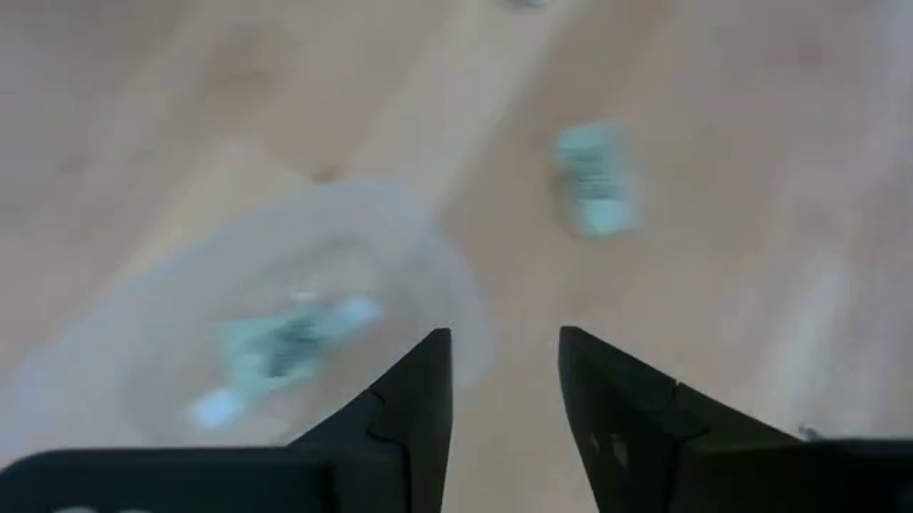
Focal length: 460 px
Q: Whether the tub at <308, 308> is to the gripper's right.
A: Nope.
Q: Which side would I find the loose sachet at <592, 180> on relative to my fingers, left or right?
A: I'm going with right.
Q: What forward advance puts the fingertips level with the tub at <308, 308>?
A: Something like 85 mm.
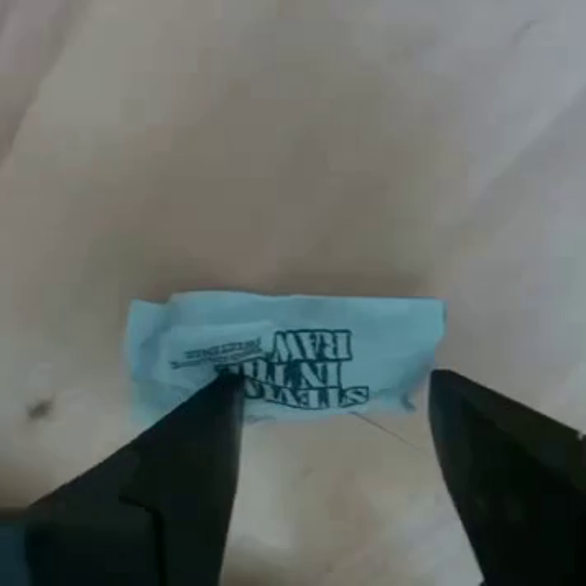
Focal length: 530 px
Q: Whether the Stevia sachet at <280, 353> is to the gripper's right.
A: Nope.
